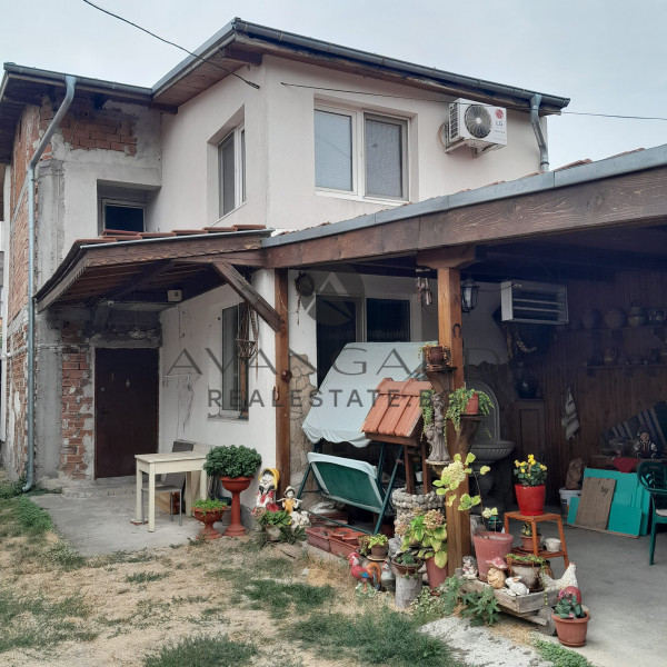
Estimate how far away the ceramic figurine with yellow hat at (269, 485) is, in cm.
648.4
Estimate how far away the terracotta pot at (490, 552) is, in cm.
424.6
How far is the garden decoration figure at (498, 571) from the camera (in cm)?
413.3
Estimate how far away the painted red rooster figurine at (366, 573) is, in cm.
495.7
